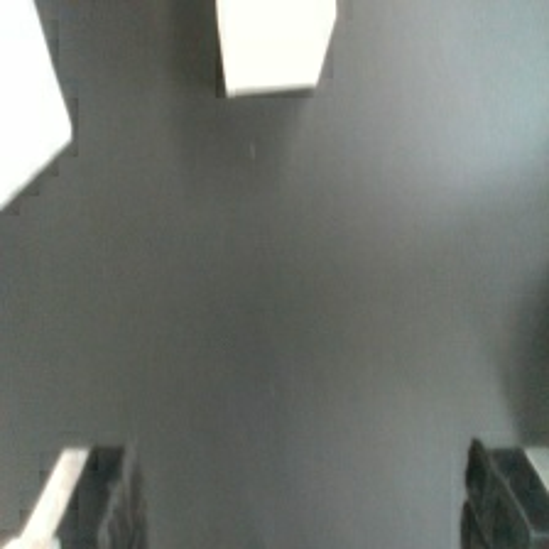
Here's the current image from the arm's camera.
Find the distance between the surface at x=30, y=439 and the camera.
4.8 in

Find the distance between the surface at x=121, y=243 and the camera.
5.0 in

Find the distance between the surface at x=89, y=79 and the camera.
5.0 in

Find the distance between the surface at x=28, y=60 and the camera.
4.3 in

Find the distance between the surface at x=128, y=366 and the camera.
4.9 in

Find the distance between the surface at x=528, y=106 and the camera.
5.3 in

Between the surface at x=89, y=79 and the surface at x=324, y=493, what's the distance?
4.3 in

distance from camera to the surface at x=324, y=493?
5.0 in

